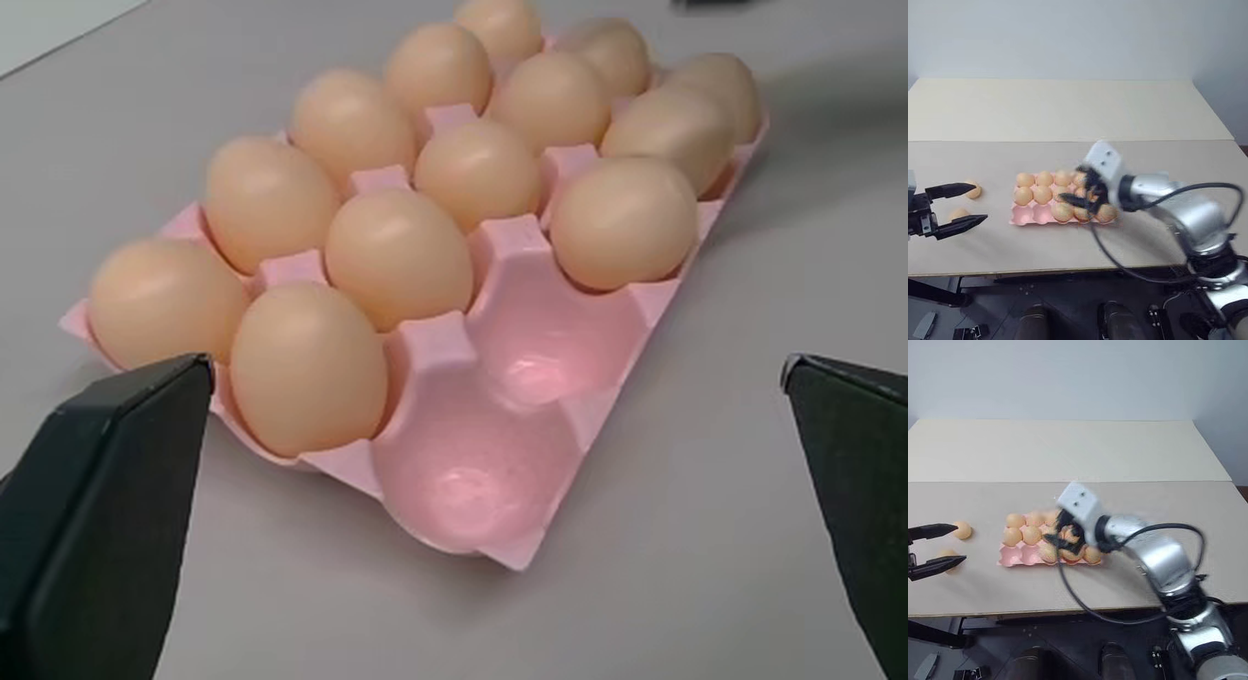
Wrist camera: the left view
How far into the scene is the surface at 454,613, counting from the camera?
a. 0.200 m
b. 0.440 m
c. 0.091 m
a

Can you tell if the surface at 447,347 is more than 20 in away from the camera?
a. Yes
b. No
b

